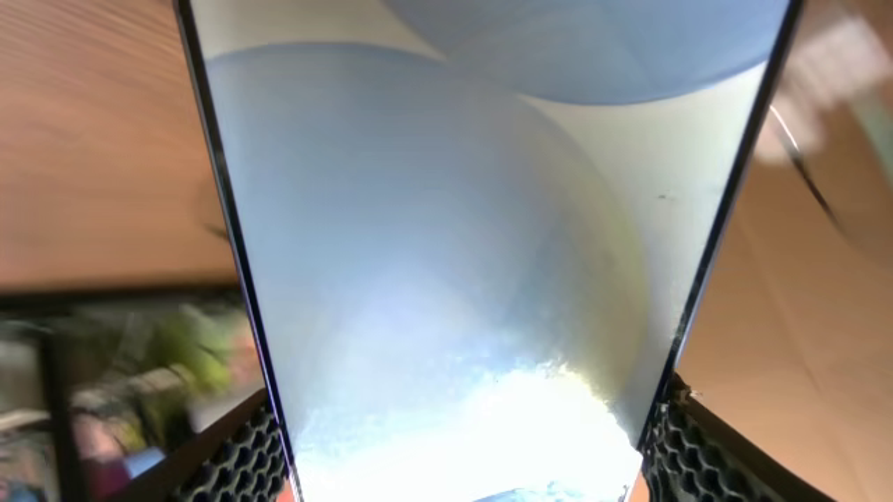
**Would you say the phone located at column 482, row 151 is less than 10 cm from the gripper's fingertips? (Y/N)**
Y

